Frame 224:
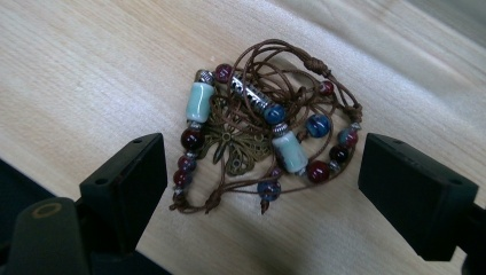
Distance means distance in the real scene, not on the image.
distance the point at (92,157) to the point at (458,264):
16.3 cm
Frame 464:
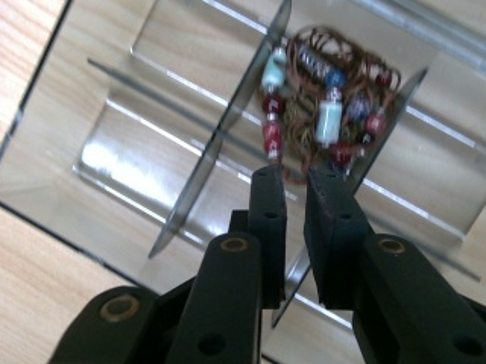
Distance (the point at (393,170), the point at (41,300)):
19.0 cm
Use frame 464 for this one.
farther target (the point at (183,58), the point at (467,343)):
the point at (183,58)
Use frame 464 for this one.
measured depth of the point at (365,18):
14.2 cm
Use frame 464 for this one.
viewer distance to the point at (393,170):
14.6 cm
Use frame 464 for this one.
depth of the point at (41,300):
18.0 cm
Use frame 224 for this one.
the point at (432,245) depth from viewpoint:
6.2 cm
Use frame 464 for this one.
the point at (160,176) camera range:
16.4 cm
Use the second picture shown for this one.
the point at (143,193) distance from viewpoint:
16.6 cm
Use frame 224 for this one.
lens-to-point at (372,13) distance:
10.3 cm
